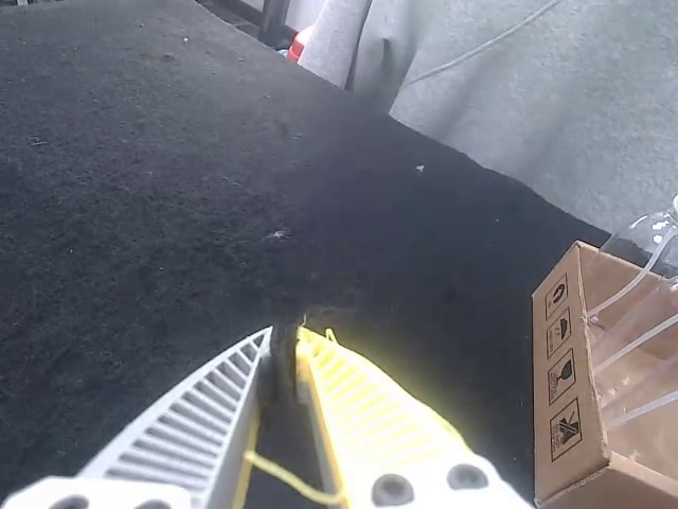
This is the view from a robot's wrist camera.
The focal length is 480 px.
Estimate the distance from the camera to the spot at (x=480, y=367). Answer in a sentence. -> The spot at (x=480, y=367) sits about 25.9 centimetres away.
Give the depth of the spot at (x=45, y=82) relative to the camera. Tell me briefly. -> Depth: 31.2 centimetres.
From this vantage point, how far off is the spot at (x=407, y=40)? Tell me briefly. -> Maybe 63.2 centimetres.
Quick one: the spot at (x=434, y=54) or the spot at (x=382, y=193), which is farther out from the camera? Answer in a sentence. -> That's the spot at (x=434, y=54).
How far off is the spot at (x=51, y=22) from whoever took this picture? Answer in a sentence. -> I'd estimate 36.3 centimetres.
